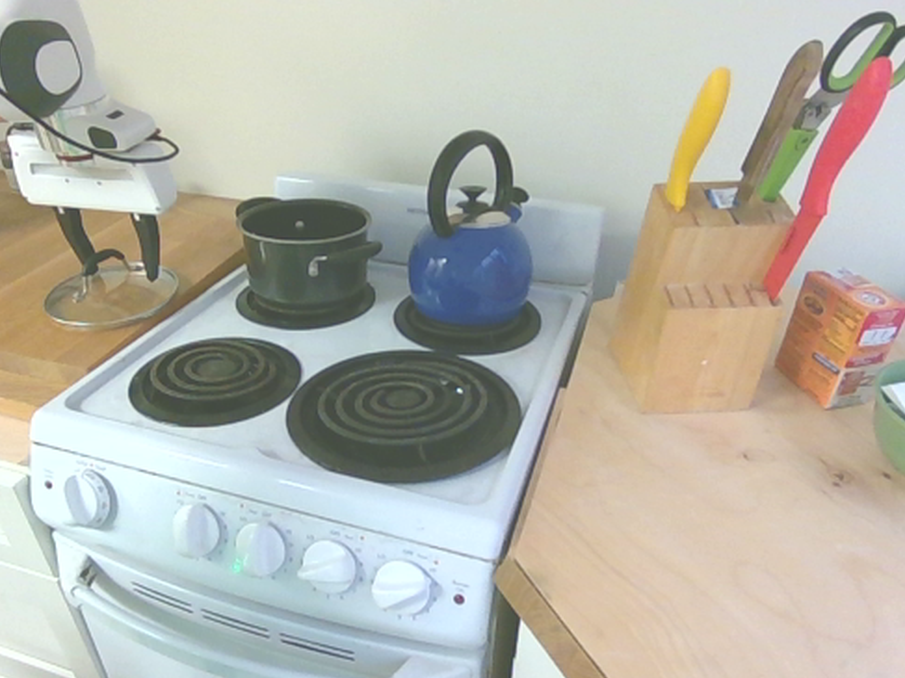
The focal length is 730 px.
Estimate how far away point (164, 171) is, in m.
0.83
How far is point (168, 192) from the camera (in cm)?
83.4
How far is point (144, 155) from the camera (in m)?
0.80
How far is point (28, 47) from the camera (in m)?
0.66
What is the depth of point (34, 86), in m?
0.68
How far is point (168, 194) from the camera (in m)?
0.83
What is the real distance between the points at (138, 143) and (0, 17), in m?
0.17
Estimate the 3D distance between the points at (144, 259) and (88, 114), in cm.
17.6
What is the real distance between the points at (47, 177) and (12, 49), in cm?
21.6
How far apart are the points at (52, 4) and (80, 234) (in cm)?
27.1
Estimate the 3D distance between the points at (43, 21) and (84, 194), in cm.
20.3
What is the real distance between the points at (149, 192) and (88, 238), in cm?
15.4
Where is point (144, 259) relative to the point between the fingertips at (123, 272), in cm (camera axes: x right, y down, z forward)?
4.0, -0.9, -3.9
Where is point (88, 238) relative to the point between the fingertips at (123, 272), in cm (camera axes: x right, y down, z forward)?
-3.9, -4.0, -1.4
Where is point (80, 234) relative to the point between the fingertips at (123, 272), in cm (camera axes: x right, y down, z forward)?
-4.3, -4.1, -2.7
